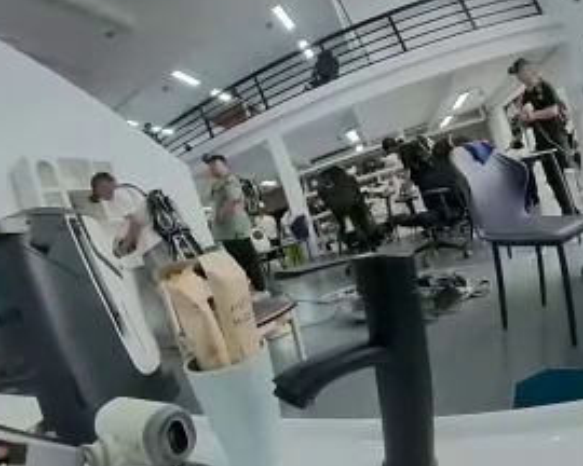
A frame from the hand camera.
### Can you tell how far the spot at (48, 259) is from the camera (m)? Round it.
0.9 m

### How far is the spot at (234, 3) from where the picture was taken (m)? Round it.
6.0 m

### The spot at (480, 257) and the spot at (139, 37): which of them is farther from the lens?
the spot at (139, 37)

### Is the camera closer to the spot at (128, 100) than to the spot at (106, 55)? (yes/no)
no

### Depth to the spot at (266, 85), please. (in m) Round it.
6.5 m

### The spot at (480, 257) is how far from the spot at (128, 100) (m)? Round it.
7.2 m

